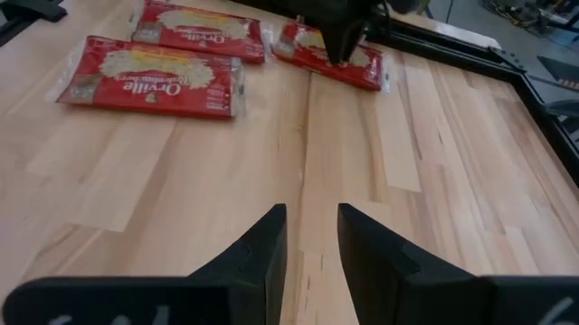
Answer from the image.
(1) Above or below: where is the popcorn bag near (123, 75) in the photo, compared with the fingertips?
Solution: above
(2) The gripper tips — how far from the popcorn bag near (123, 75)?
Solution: 29.3 centimeters
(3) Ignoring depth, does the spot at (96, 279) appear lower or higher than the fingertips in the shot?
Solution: lower
